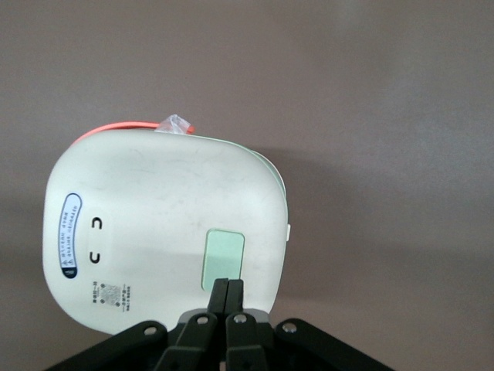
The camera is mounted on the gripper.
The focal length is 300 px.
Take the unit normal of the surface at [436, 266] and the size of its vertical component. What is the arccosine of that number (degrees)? 0 deg.
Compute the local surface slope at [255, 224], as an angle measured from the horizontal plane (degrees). 16 deg.
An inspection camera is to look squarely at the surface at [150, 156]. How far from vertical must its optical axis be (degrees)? 16 deg.
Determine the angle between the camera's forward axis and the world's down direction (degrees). 10 deg.
